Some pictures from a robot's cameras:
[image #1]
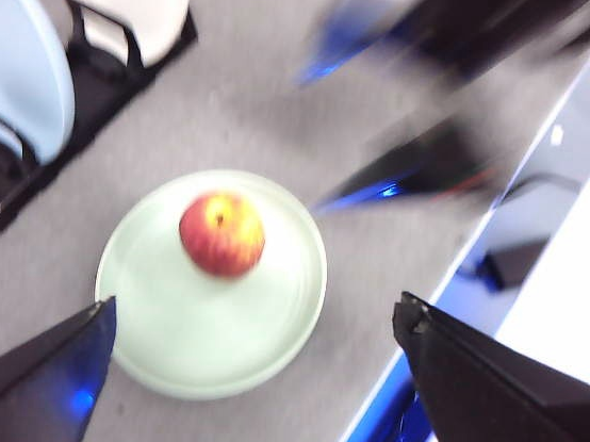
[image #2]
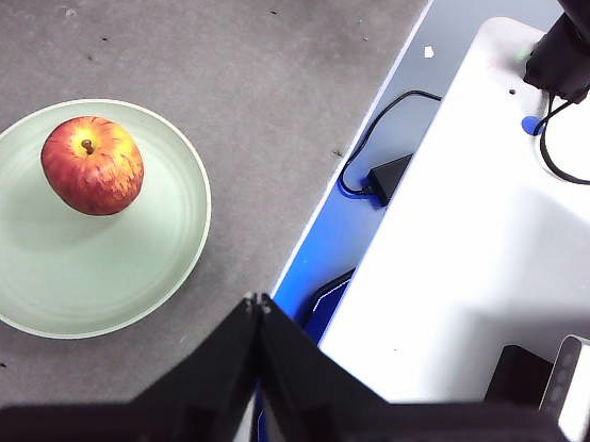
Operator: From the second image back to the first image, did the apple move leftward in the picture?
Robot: No.
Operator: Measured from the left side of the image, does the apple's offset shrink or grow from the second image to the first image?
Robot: Grow.
